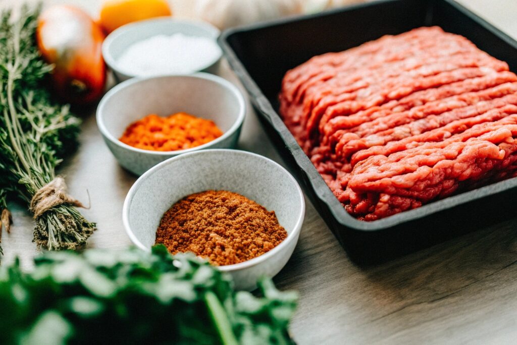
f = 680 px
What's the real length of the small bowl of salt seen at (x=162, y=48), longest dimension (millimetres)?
around 92 mm
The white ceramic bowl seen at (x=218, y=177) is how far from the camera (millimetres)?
426 mm.
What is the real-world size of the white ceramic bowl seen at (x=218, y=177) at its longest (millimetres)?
Probably 104 mm.
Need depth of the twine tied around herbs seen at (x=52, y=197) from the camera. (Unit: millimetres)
406 mm from the camera.
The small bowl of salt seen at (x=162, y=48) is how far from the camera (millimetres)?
Roughly 551 mm from the viewpoint.
